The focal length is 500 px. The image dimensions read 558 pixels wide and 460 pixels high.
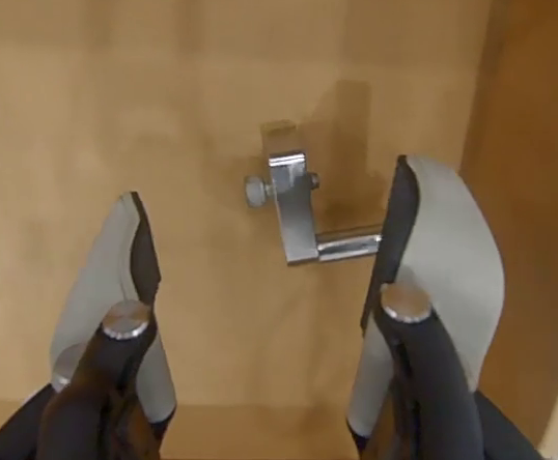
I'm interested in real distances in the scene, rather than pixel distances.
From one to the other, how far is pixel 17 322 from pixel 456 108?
16.8cm

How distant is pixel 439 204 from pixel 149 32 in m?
0.092

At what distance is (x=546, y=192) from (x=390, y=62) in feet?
0.181

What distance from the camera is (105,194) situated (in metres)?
0.157

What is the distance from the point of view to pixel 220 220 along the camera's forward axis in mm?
165

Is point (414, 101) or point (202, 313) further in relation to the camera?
point (202, 313)

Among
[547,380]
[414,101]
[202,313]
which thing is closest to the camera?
[547,380]

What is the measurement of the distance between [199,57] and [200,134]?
0.076ft

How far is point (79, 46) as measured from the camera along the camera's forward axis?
13.6 cm

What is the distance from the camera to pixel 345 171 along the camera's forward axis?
160mm

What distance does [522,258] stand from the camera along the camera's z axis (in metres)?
0.140

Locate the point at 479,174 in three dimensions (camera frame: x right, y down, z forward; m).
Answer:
(0.066, -0.018, 0.160)

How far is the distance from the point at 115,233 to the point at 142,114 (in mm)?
54

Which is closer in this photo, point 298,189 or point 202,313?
point 298,189

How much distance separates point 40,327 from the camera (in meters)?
0.178

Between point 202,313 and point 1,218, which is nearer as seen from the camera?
point 1,218

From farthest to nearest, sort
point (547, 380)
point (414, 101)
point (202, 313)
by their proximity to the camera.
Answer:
point (202, 313) → point (414, 101) → point (547, 380)

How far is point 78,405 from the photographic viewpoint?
0.075 metres

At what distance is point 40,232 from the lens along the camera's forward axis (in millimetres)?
161

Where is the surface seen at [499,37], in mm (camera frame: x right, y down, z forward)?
(66, -56, 143)

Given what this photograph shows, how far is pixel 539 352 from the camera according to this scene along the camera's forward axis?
13.3cm

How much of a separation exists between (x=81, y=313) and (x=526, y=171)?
4.67 inches

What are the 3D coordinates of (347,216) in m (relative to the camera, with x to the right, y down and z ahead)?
(0.025, -0.005, 0.167)
